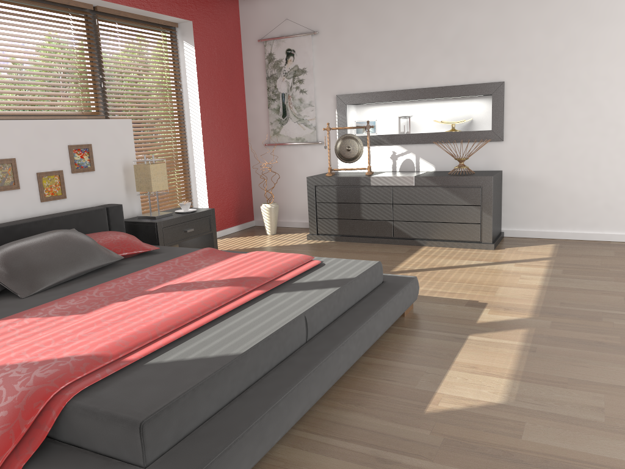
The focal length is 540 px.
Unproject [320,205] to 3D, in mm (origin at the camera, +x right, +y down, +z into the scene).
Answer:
(72, -275, 5125)

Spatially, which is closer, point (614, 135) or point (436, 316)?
point (436, 316)

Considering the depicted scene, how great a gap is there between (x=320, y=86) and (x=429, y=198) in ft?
5.70

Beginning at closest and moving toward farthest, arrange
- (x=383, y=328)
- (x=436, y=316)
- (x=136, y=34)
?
(x=383, y=328) → (x=436, y=316) → (x=136, y=34)

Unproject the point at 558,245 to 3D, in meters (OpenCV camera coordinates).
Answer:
(2.04, 0.09, 4.48)

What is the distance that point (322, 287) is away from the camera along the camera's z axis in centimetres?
257

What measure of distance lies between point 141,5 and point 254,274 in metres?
3.05

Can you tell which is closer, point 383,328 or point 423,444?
point 423,444

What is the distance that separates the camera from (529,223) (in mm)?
4829

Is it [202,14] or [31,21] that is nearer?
[31,21]

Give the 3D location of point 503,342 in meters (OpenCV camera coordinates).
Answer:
(0.92, 0.52, 2.60)

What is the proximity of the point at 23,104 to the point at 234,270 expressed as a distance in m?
2.24

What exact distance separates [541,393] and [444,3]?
3.81 metres

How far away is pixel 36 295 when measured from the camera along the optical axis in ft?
8.79

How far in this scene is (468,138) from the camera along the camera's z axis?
16.1 ft

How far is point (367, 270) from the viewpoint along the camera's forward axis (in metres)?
2.85

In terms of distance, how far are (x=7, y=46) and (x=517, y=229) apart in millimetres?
4290

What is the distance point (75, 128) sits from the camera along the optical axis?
389 cm

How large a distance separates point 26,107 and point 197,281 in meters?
2.26

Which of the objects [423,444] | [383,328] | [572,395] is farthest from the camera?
[383,328]

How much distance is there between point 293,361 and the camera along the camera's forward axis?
2.05 meters

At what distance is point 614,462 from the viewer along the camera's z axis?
5.44 feet

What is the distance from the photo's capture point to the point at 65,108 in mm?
4129
